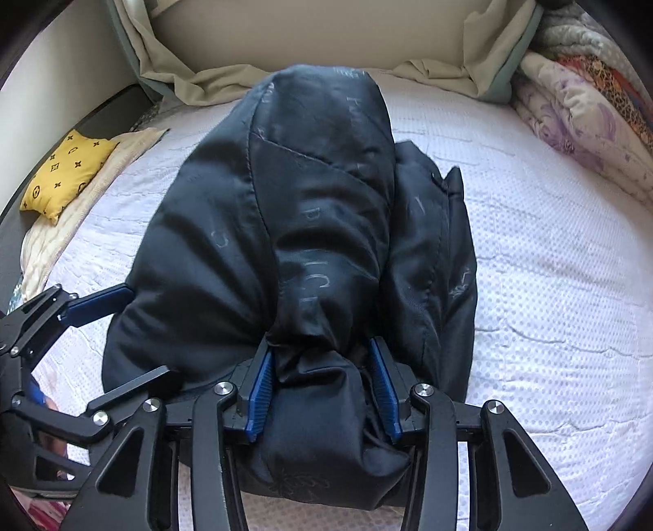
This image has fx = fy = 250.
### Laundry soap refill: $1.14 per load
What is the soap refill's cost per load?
$1.14

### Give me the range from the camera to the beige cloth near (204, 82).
0.569 meters.

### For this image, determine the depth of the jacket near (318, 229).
0.110 meters.

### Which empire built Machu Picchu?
The Inca Empire

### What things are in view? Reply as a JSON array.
["folded puffy garment", "white bedspread", "yellow pillow", "stack of folded fabrics", "beige cloth", "gripper jaws"]

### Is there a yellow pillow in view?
Yes

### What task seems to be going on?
Folding clothing on a bed

